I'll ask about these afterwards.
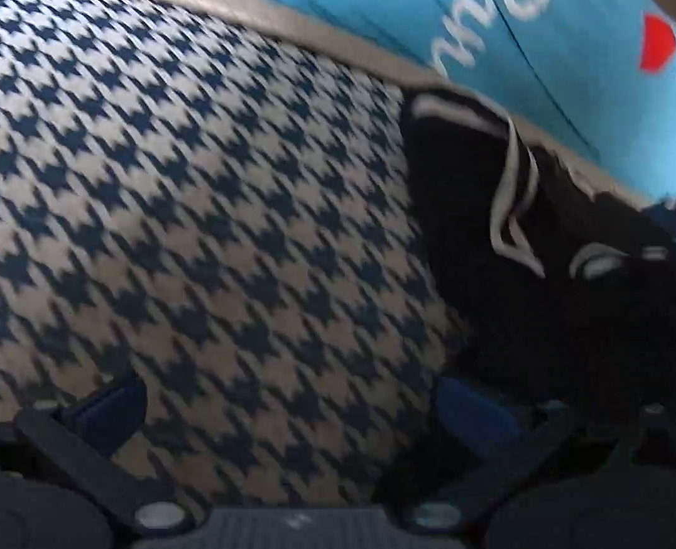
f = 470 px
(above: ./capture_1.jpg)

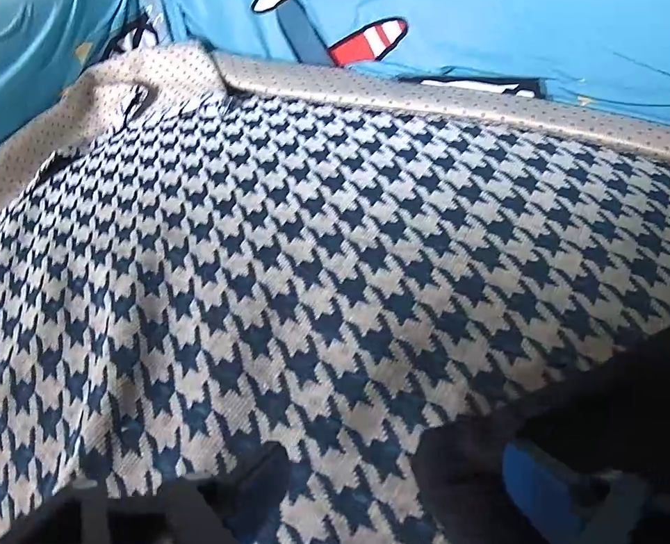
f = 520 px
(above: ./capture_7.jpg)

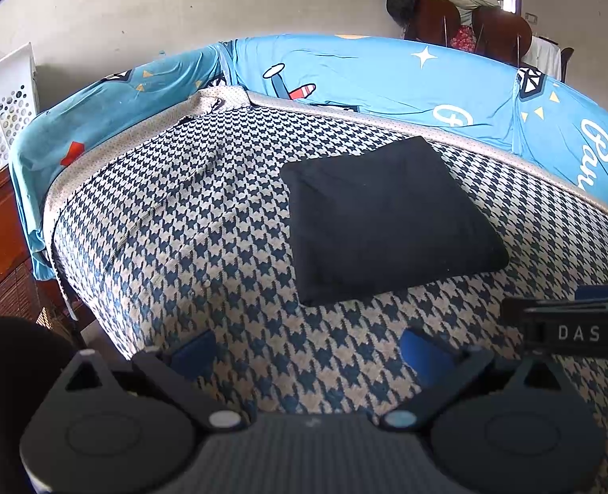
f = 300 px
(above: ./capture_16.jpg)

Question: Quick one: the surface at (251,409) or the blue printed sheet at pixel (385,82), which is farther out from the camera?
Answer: The blue printed sheet at pixel (385,82)

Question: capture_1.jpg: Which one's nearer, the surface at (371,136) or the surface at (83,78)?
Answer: The surface at (83,78)

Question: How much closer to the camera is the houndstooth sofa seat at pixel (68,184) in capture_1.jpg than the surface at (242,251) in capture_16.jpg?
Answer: 126 millimetres

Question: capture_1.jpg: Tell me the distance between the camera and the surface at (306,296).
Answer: Roughly 204 millimetres

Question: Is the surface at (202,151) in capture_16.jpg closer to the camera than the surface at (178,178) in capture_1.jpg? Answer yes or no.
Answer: No

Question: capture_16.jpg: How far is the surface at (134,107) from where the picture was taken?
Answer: Roughly 509 millimetres

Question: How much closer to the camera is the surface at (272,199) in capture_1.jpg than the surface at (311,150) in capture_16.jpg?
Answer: 242 millimetres

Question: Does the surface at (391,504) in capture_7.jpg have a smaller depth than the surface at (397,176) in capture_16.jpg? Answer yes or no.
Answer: Yes

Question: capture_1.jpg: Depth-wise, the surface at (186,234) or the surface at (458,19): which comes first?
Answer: The surface at (186,234)

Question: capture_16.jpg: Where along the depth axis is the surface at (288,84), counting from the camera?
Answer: Roughly 629 millimetres

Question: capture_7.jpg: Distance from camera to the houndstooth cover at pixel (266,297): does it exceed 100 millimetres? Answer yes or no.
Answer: Yes

